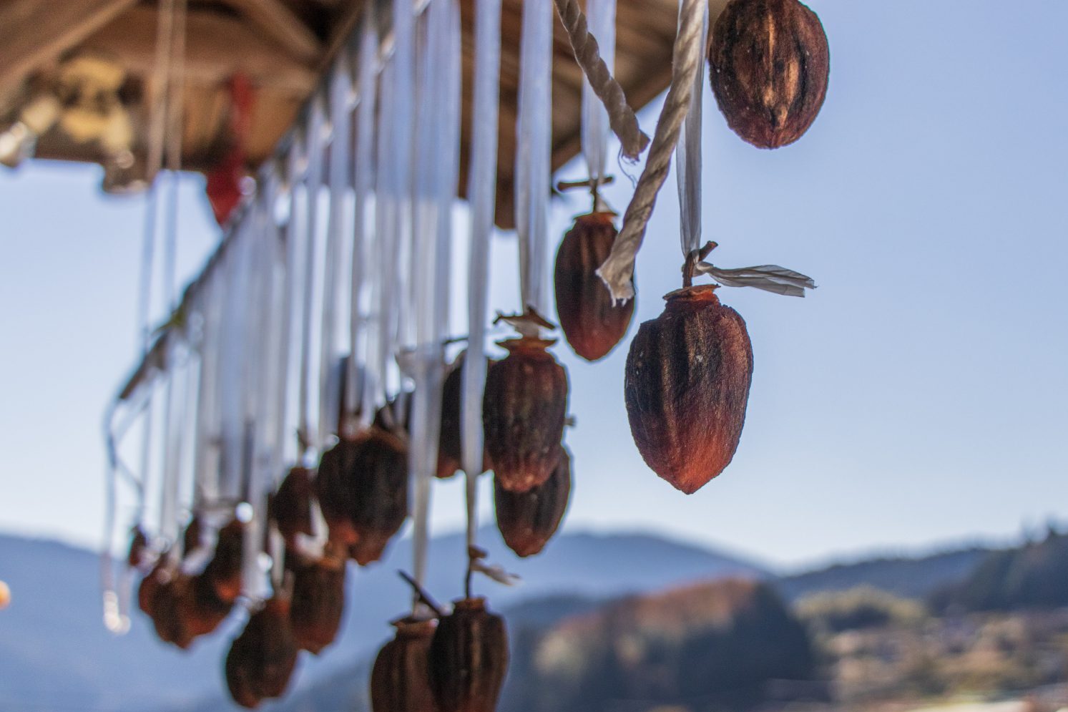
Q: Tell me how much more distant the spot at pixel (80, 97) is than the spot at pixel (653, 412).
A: Roughly 95 millimetres.
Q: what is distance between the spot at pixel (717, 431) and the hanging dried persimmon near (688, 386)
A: Roughly 18 millimetres.
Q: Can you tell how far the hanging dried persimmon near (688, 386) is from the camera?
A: Roughly 588 millimetres.
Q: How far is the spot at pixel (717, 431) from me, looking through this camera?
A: Roughly 589 millimetres.
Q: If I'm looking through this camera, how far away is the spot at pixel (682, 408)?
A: Roughly 588 millimetres.
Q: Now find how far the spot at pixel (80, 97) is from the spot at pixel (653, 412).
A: Roughly 278 millimetres.
